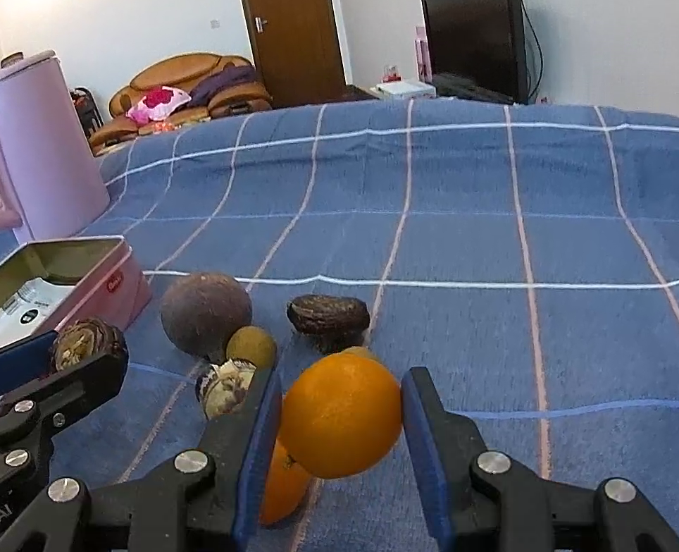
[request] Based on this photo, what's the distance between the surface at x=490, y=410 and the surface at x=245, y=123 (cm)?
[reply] The 3D distance between the surface at x=490, y=410 and the surface at x=245, y=123 comes to 38.0 cm.
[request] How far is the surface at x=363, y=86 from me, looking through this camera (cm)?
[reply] The surface at x=363, y=86 is at a depth of 386.6 cm.
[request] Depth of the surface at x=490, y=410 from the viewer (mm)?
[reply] The z-distance from the camera to the surface at x=490, y=410 is 173 mm.
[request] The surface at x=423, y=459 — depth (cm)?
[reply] The surface at x=423, y=459 sits 8.5 cm from the camera.
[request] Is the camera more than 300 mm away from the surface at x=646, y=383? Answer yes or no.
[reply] No
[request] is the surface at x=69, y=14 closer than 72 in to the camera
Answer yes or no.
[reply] No
